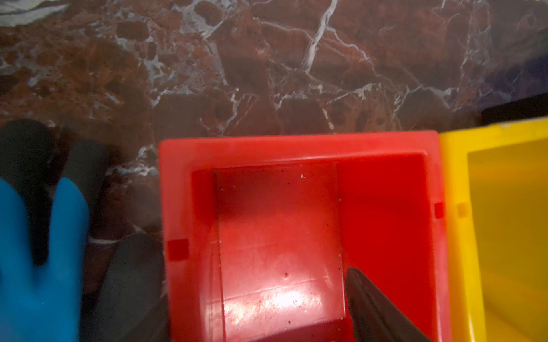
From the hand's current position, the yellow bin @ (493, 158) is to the right.
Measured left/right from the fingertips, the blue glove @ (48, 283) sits 116 millimeters to the left.
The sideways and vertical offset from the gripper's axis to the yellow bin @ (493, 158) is 123 millimeters to the right and 45 millimeters up.
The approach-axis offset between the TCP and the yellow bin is 36 millimeters.
